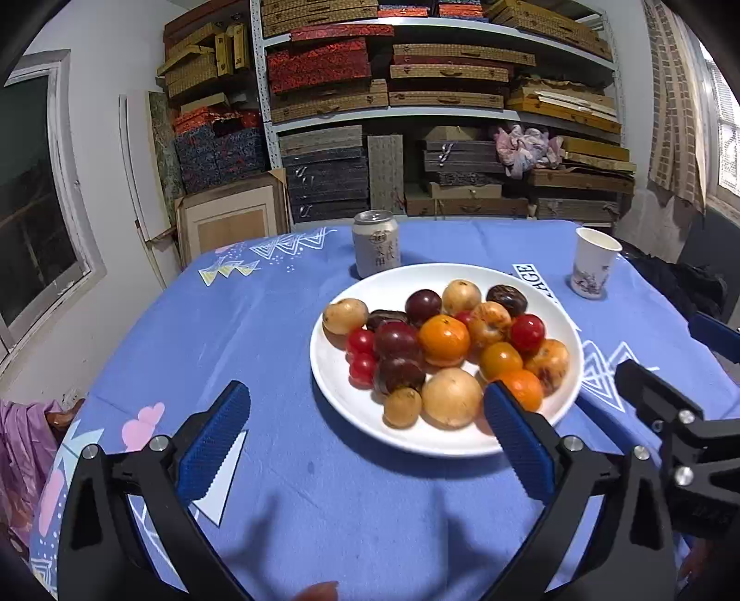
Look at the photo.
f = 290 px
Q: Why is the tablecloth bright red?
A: The tablecloth is not red; it is blue with printed shapes on it.
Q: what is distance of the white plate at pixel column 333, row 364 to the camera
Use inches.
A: Around 9.6 inches.
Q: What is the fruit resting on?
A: The fruit is on a white plate.
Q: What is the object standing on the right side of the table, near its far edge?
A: A white paper cup.
